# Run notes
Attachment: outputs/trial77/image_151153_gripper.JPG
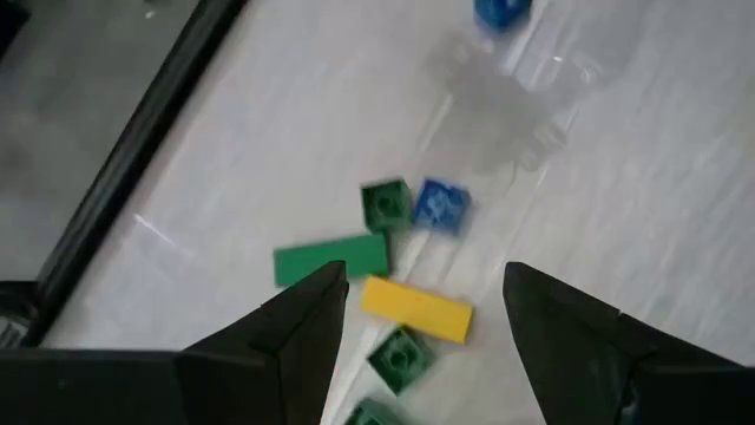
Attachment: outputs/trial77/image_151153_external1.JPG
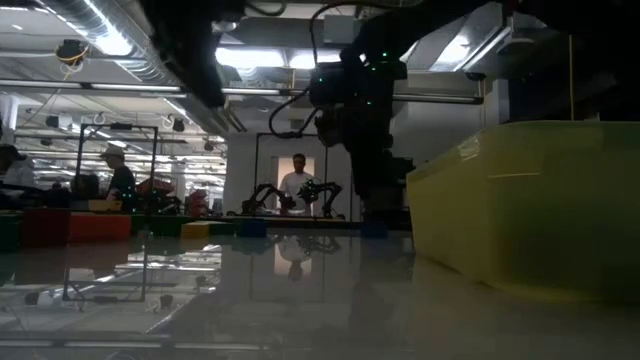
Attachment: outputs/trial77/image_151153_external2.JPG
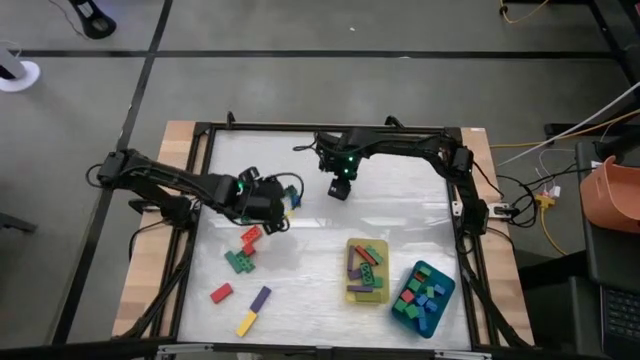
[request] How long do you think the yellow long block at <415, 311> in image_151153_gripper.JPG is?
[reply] about 7.6 centimeters
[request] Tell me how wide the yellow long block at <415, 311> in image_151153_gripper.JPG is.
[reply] about 2.6 centimeters
